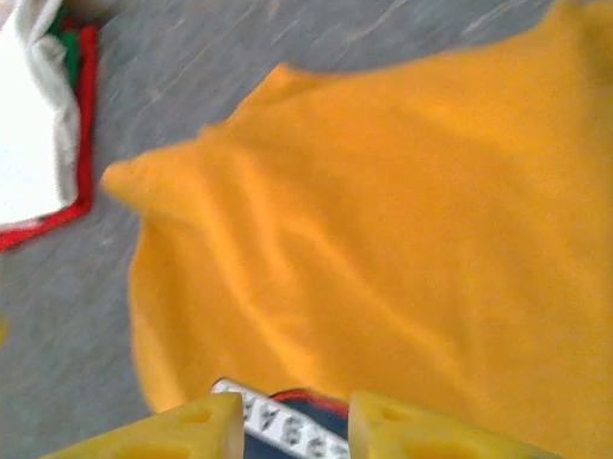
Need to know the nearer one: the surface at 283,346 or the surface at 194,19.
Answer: The surface at 283,346
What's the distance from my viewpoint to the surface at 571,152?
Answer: Approx. 17.6 cm
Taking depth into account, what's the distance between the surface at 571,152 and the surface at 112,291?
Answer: Approx. 36.4 cm
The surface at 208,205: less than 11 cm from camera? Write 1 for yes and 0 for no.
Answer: 0
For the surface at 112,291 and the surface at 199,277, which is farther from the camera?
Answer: The surface at 112,291
